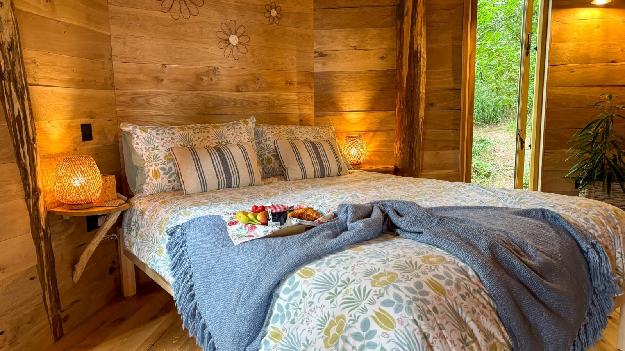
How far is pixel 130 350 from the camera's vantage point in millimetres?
2057

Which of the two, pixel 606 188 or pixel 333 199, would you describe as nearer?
pixel 333 199

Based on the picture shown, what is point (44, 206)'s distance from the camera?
213 centimetres

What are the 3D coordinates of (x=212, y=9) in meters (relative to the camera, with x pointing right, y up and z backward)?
(-0.71, 1.18, -3.08)

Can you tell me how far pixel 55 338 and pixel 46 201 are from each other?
0.70 m

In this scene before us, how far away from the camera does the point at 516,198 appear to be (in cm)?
210

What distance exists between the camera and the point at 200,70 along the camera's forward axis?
307 cm

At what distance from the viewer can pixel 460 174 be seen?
3.87 metres

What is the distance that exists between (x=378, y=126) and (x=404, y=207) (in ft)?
7.28

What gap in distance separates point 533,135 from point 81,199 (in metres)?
3.65

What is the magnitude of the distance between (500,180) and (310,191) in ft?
7.85

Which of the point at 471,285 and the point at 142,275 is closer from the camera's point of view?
the point at 471,285

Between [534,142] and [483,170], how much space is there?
503 millimetres

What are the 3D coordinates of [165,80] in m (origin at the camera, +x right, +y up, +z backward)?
(-1.00, 0.65, -2.94)

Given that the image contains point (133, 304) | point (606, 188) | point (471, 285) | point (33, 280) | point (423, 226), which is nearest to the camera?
point (471, 285)

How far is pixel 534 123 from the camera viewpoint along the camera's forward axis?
3906mm

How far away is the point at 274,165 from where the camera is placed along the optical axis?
3031mm

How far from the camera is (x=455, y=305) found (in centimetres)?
112

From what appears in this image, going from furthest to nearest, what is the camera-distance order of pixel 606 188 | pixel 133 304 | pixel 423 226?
pixel 606 188, pixel 133 304, pixel 423 226

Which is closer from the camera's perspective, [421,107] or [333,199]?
[333,199]

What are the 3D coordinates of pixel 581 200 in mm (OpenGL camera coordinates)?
(1239, -114, -1989)

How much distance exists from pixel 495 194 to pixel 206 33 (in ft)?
7.20

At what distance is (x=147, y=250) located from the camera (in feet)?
7.04
